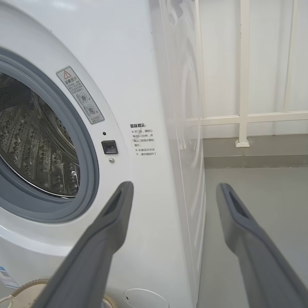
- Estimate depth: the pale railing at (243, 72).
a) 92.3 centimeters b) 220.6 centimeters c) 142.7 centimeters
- a
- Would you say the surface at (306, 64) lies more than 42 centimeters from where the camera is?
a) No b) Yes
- b
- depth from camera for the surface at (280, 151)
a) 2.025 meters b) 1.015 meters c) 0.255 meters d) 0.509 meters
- b
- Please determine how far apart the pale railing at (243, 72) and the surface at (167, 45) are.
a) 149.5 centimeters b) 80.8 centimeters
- b
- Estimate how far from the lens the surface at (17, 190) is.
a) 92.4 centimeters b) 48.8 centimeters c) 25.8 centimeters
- b
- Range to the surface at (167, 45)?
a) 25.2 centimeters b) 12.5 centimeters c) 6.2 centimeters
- a
